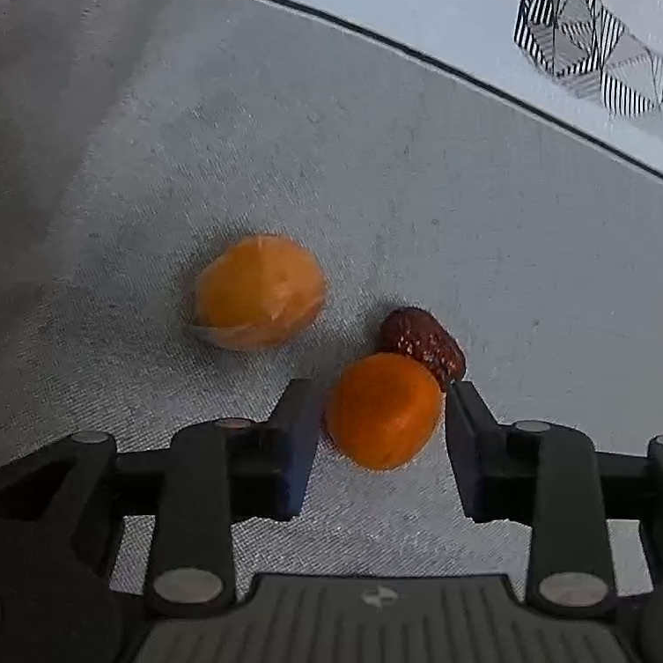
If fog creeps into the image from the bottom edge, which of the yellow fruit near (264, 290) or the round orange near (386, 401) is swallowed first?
the round orange
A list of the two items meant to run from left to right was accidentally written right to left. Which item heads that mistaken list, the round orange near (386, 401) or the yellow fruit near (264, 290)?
the round orange
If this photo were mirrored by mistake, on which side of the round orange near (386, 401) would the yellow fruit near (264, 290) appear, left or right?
right
